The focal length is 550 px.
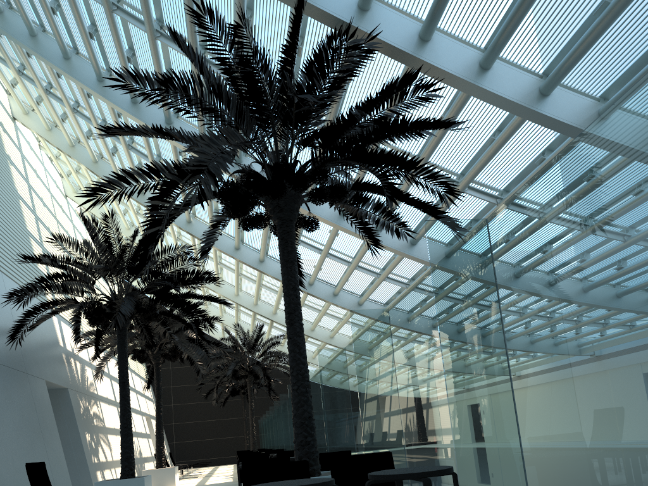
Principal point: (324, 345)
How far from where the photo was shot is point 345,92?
33.2ft

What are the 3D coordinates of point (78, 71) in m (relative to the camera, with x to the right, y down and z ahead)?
(-5.93, -6.64, 13.35)

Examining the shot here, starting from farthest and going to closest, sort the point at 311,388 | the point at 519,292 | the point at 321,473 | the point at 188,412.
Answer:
the point at 188,412 > the point at 311,388 > the point at 321,473 > the point at 519,292

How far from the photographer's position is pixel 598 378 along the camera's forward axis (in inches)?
122

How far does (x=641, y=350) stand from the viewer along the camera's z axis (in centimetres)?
277

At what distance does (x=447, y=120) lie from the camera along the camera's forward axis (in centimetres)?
652

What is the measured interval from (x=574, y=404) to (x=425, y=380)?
257 cm

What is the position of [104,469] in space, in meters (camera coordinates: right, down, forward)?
(-6.86, 3.88, 17.22)

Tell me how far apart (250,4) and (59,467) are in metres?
10.6

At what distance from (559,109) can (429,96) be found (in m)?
2.16

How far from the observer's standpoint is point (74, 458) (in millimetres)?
15520

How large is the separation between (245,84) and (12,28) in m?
9.81

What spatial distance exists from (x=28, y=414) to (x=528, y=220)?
11.7 m

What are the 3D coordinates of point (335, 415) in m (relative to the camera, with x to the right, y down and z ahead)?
(0.20, 1.21, 9.56)

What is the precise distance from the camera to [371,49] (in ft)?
22.6

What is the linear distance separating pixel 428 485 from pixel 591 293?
70.3 inches

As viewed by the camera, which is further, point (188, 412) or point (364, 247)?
point (188, 412)

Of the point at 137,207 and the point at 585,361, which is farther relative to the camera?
the point at 137,207

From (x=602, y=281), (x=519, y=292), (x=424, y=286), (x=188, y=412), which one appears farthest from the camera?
(x=188, y=412)

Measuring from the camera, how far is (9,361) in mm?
11870

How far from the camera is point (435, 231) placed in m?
4.20

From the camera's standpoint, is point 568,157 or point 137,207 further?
point 137,207

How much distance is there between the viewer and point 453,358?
13.3 ft
